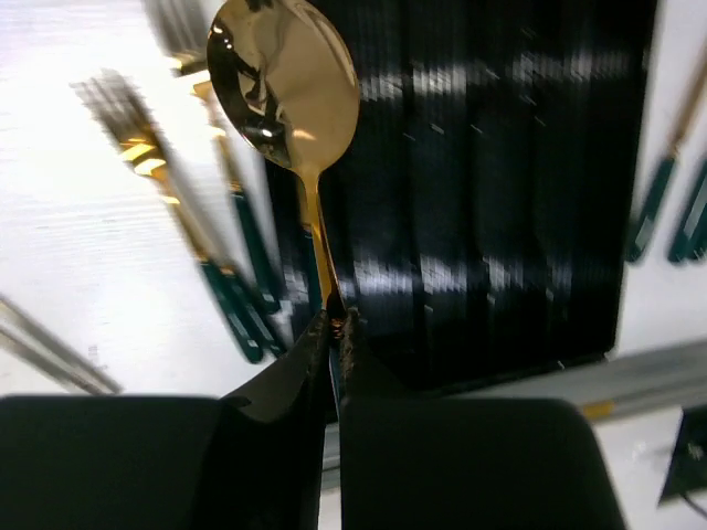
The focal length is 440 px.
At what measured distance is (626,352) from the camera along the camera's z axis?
370 millimetres

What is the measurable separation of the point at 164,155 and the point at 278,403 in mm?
214

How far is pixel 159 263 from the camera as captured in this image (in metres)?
0.265

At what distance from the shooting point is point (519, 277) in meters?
0.311

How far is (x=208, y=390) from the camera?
30.1 centimetres

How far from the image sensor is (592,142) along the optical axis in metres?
0.278

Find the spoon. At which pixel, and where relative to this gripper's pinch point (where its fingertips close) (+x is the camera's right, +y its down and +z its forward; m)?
(285, 83), offset (-0.014, -0.071, -0.023)

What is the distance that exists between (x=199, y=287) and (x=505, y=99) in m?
0.224

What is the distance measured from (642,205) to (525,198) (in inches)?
4.06

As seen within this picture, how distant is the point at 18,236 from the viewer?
0.244 metres

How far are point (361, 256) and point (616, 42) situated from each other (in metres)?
0.197

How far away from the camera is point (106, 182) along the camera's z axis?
24.3 centimetres

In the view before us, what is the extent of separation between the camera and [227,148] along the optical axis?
0.821 feet

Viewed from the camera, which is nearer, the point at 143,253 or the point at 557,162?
the point at 143,253

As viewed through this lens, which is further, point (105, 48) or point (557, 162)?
point (557, 162)

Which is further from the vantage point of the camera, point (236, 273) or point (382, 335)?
point (382, 335)

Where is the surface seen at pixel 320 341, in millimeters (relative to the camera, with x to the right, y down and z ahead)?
(-9, 19, 114)

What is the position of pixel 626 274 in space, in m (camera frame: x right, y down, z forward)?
(0.217, 0.004, 0.342)
